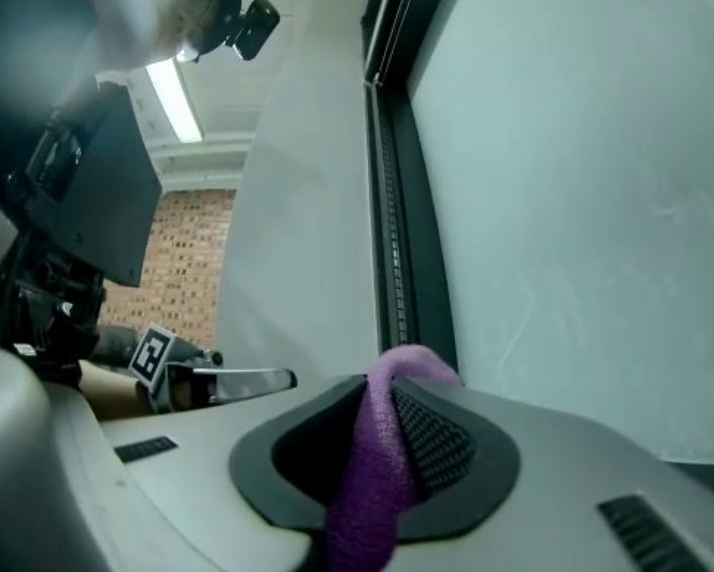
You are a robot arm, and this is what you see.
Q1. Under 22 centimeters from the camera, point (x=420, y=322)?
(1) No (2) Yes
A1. (1) No

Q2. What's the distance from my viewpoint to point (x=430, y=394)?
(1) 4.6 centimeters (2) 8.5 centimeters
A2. (2) 8.5 centimeters

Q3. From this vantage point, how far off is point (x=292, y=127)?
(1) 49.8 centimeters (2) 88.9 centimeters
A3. (1) 49.8 centimeters

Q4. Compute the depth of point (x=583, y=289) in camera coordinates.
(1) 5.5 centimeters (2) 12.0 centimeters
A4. (2) 12.0 centimeters

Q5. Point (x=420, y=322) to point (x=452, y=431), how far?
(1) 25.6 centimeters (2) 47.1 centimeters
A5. (1) 25.6 centimeters

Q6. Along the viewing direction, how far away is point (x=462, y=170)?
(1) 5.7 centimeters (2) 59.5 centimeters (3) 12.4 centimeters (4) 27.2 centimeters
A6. (4) 27.2 centimeters

